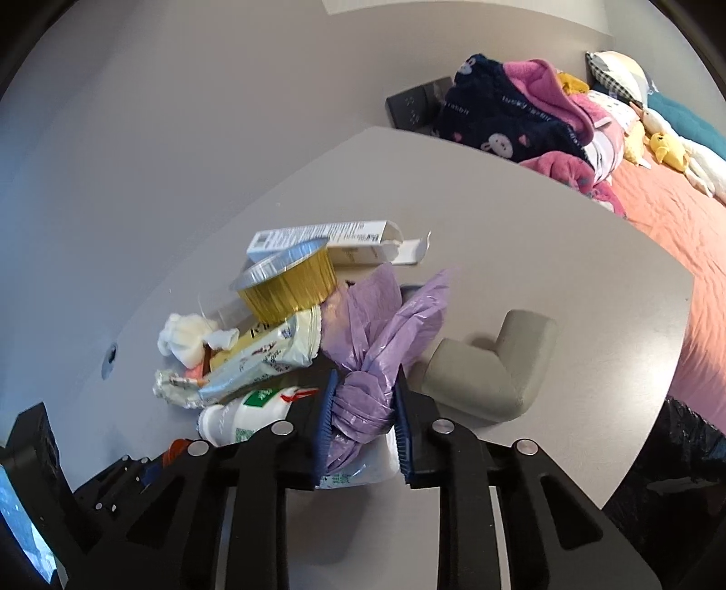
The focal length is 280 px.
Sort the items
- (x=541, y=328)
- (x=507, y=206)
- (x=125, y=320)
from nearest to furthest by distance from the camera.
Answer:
(x=541, y=328) → (x=507, y=206) → (x=125, y=320)

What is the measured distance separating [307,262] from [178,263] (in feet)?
0.98

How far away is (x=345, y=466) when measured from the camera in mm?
106

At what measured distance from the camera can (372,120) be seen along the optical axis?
39.4cm

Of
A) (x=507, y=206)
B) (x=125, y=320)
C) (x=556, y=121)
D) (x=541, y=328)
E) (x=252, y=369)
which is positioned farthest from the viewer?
(x=125, y=320)

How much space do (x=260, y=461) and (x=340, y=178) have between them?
33.0 centimetres

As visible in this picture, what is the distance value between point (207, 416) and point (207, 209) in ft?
0.98

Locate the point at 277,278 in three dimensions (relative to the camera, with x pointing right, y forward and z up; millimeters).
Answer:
(-56, 173, 17)

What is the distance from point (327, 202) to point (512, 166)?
21.3 cm

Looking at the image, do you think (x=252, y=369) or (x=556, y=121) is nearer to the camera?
(x=252, y=369)

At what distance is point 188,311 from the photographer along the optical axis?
28.0 centimetres

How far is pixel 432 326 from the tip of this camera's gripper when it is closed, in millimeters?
45

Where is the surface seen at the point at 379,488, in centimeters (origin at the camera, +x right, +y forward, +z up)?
(0.9, 13.5, -10.5)

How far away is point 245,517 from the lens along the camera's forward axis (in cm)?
4.3

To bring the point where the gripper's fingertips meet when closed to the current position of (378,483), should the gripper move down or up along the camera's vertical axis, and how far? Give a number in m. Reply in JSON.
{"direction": "down", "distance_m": 0.066}

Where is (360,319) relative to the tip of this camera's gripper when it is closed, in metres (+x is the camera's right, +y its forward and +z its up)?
(-0.003, 0.011, 0.029)

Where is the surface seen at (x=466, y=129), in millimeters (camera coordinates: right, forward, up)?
(168, 368, 288)

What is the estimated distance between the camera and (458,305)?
0.18 meters

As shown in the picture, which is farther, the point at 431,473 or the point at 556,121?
the point at 556,121

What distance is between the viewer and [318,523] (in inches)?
5.12

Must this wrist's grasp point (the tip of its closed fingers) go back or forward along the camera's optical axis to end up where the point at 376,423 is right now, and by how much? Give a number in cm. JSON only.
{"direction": "back", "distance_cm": 2.7}

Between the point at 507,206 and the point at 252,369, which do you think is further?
the point at 507,206

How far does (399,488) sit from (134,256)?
1.382ft

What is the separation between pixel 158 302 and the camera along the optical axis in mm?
321

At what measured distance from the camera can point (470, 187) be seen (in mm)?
244

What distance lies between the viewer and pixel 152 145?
228mm

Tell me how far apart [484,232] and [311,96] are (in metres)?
0.32
